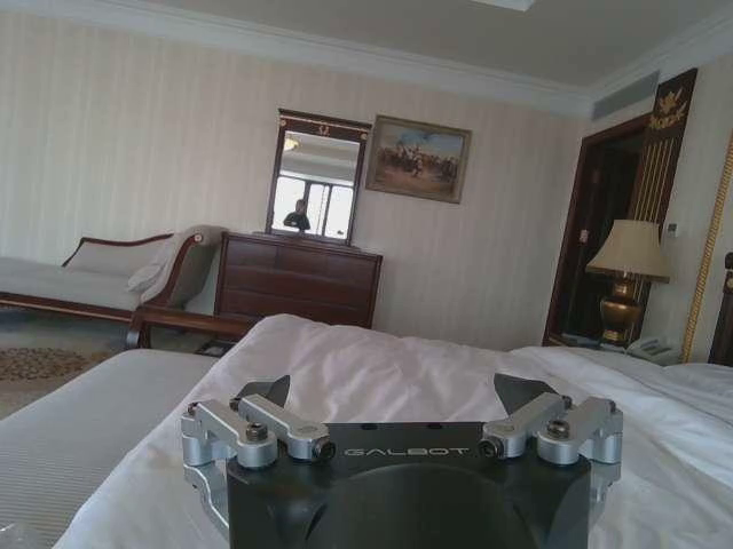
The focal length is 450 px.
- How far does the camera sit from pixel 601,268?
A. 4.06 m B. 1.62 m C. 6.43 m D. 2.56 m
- D.
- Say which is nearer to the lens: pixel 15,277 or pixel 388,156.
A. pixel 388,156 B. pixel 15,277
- B.
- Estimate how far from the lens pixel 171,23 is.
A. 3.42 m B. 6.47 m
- A.
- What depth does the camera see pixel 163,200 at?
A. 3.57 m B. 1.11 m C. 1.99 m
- A.
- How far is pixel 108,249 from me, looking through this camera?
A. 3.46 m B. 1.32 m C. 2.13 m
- A.
